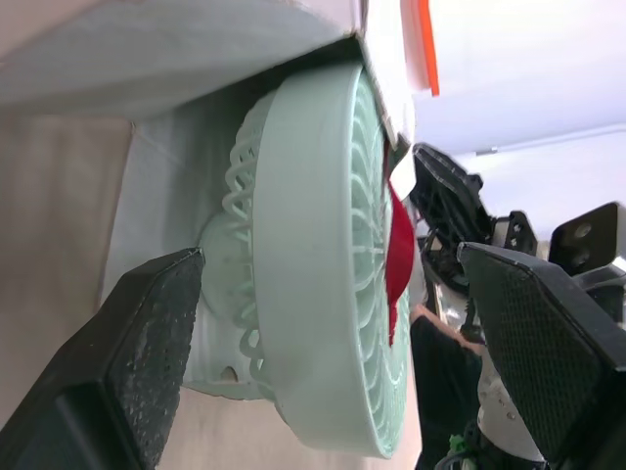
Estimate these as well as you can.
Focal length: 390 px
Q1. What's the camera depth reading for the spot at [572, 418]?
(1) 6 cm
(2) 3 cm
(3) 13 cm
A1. (1)

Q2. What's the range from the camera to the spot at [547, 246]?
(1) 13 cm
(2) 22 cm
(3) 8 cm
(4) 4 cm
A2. (2)

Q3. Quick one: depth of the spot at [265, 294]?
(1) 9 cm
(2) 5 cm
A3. (1)

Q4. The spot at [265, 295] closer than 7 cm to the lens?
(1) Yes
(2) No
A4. (2)

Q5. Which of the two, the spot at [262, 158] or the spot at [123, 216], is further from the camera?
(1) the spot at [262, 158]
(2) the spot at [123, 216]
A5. (2)

